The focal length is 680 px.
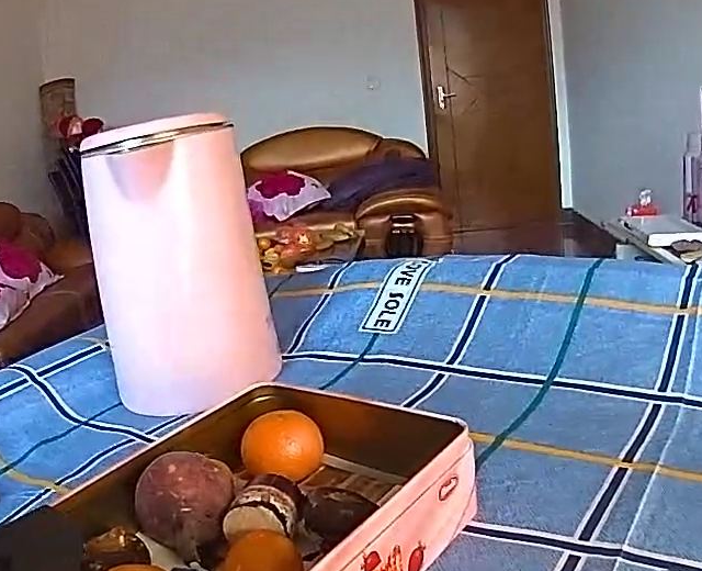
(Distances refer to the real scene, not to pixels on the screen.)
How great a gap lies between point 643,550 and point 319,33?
4321 mm

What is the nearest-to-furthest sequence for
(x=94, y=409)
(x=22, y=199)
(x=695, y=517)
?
1. (x=695, y=517)
2. (x=94, y=409)
3. (x=22, y=199)

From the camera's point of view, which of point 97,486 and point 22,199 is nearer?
point 97,486

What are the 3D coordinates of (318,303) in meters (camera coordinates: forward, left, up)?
(0.604, 0.029, -0.016)

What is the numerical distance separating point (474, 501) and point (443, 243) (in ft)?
10.379

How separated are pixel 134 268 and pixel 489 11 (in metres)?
4.255

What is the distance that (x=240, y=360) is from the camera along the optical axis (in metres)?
0.503

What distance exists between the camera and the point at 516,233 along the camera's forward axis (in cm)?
428.6

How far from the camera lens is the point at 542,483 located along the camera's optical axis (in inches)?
12.94

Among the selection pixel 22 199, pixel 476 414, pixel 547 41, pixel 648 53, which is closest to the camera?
pixel 476 414

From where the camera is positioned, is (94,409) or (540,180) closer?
(94,409)

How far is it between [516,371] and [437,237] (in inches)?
118.75

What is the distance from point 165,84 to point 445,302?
4.199m

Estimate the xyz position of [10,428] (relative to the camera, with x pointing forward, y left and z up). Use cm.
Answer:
(47.3, 27.0, -10.1)

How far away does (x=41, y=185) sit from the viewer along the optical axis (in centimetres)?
410.6

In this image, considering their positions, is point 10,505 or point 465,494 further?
point 10,505

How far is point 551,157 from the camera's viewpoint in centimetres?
442.3

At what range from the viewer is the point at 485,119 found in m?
4.361

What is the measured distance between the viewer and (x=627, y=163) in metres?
3.271

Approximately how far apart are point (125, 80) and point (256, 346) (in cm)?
427.6

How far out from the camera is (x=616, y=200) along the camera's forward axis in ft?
11.464

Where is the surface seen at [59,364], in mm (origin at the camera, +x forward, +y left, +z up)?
(553, 258, -60)

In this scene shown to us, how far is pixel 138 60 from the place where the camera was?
13.891ft
